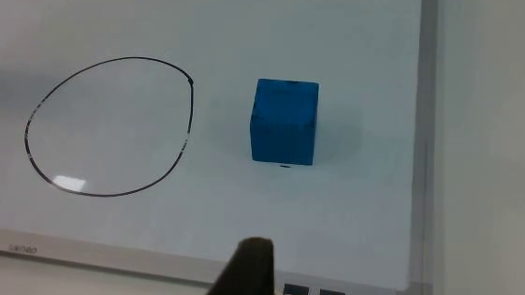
How wide should I open the fingers to get around the circle? -> roughly 14.3 centimetres
